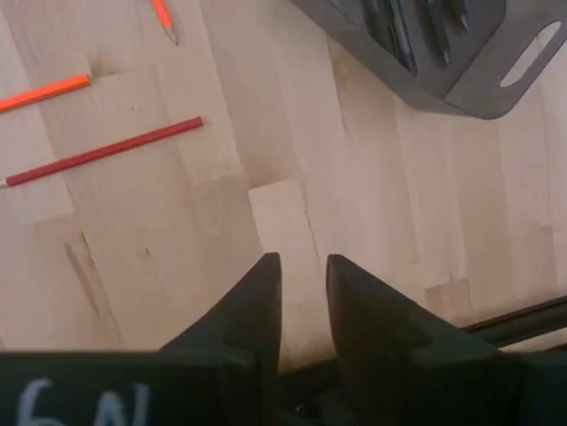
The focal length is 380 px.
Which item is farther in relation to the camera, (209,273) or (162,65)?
(209,273)

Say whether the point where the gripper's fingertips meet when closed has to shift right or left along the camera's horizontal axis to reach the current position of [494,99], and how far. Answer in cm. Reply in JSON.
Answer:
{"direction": "right", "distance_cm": 14.5}

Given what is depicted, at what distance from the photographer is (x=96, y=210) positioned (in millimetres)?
313

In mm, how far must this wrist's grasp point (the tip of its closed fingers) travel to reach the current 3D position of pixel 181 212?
235

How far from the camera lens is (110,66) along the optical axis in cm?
29.3

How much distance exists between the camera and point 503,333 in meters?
0.386

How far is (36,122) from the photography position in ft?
0.959

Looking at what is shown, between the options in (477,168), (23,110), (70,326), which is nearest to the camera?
(23,110)

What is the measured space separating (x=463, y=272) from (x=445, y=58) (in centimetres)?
20.0

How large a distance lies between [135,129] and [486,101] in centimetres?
27.0

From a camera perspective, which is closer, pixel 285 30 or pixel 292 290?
pixel 285 30

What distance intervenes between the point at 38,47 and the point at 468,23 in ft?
1.139

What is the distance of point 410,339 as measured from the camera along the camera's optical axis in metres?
0.063

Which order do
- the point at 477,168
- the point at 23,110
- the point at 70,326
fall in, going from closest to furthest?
1. the point at 23,110
2. the point at 70,326
3. the point at 477,168

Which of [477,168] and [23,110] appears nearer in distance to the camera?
[23,110]

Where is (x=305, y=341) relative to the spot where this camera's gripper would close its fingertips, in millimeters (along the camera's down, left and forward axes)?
(103, -13, 256)

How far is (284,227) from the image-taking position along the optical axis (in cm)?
34.1

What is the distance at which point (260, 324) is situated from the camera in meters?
0.066

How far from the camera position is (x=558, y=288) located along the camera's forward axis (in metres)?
0.403

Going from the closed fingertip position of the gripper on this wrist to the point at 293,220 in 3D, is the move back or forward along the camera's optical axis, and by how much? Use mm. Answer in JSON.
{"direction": "forward", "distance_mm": 232}

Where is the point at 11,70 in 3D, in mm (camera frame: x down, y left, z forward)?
(-108, 206, 283)

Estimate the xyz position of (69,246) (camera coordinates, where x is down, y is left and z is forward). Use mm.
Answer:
(28, 180, 315)

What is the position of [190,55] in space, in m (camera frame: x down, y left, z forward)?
(-0.125, 0.073, 0.301)

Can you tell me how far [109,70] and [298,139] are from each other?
159 mm

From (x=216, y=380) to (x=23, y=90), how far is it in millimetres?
336

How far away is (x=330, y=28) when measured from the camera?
0.311 meters

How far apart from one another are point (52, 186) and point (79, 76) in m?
0.090
